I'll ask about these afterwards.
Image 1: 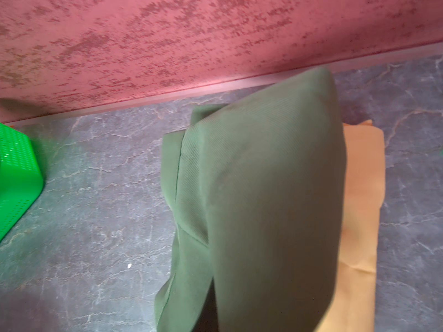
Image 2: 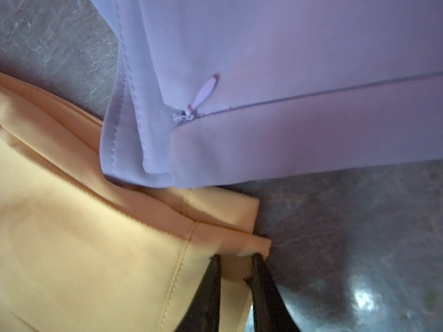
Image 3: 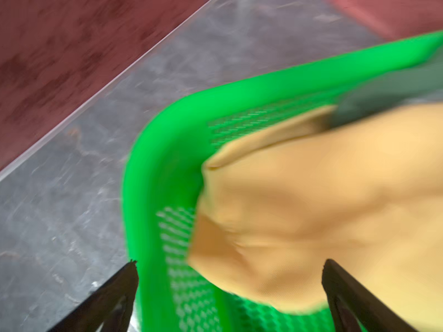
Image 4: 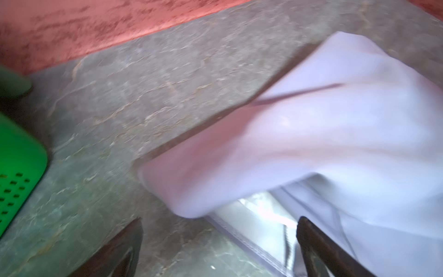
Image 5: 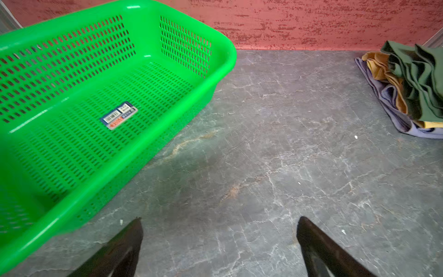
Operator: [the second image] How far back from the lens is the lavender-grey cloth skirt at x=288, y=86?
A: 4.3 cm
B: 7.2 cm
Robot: B: 7.2 cm
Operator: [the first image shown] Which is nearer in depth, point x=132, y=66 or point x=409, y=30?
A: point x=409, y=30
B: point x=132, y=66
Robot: A: point x=409, y=30
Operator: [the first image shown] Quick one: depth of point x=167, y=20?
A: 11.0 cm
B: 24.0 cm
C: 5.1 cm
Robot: B: 24.0 cm
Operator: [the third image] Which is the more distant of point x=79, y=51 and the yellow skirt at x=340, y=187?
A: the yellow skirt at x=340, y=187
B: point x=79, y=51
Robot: B: point x=79, y=51
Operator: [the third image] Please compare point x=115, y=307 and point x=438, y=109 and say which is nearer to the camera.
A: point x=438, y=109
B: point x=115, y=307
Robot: B: point x=115, y=307
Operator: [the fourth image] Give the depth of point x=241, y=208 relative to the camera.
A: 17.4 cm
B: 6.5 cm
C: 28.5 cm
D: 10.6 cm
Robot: A: 17.4 cm
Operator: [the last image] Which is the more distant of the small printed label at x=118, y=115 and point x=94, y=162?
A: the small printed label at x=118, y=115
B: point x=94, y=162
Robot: A: the small printed label at x=118, y=115
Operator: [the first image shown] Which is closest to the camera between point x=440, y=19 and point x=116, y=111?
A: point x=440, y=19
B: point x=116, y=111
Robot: A: point x=440, y=19
